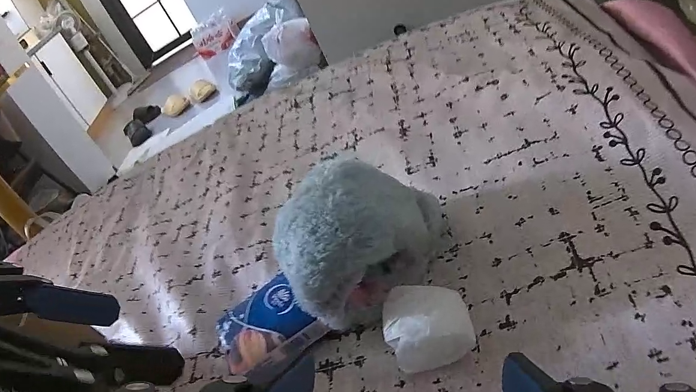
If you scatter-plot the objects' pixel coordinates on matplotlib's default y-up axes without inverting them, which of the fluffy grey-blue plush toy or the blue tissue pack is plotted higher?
The blue tissue pack

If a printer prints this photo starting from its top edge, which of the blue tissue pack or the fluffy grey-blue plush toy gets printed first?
The fluffy grey-blue plush toy

